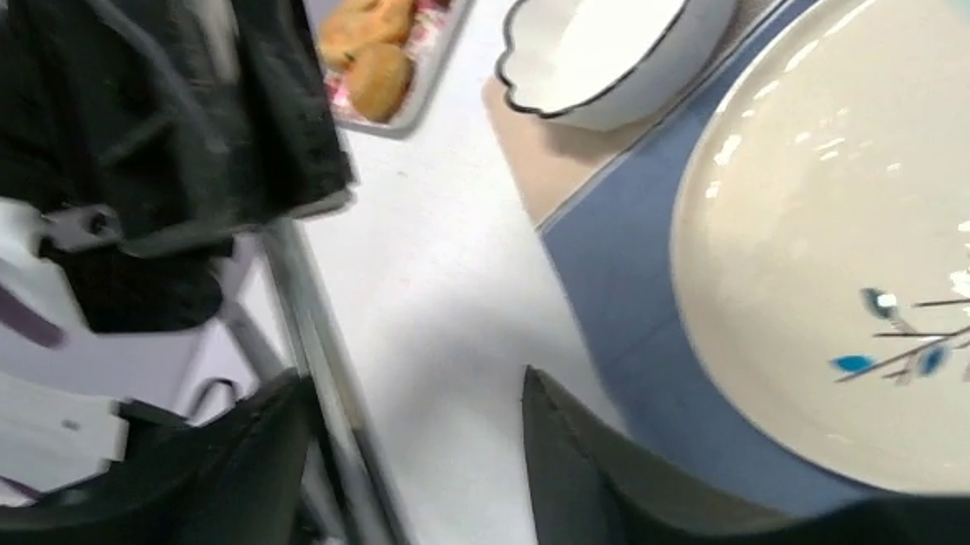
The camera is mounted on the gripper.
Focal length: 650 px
[request] gripper pushed 400 mm where it points... still short of the small white scalloped bowl at (x=624, y=13)? (Y/N)
[reply] N
[request] How far left/right must the TCP travel to sit in line with the small white scalloped bowl at (x=624, y=13)?
[reply] 109 mm to the right
